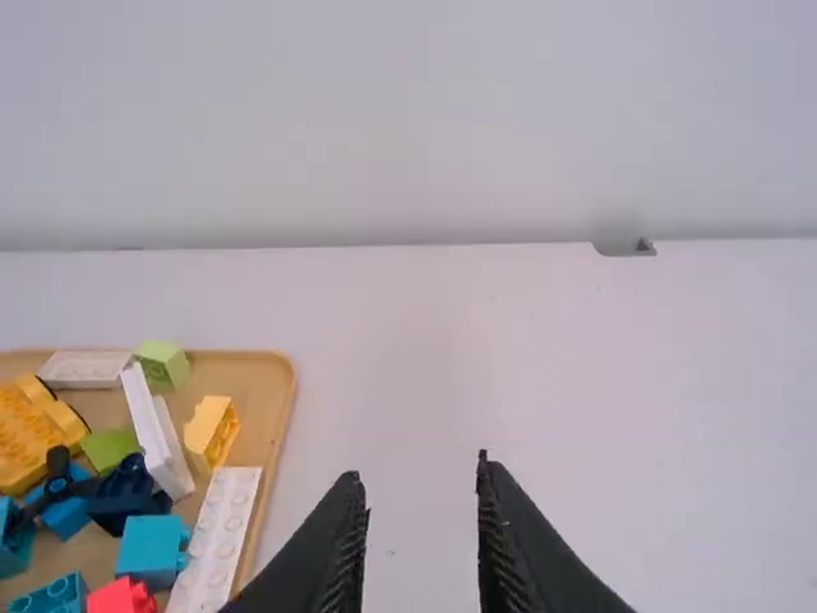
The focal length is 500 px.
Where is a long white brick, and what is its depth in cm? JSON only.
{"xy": [221, 537], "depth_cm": 29.0}
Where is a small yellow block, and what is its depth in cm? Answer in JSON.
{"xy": [212, 433], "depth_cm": 32.3}
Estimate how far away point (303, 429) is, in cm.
36.7
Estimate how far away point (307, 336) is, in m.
0.45
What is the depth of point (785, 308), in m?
0.48
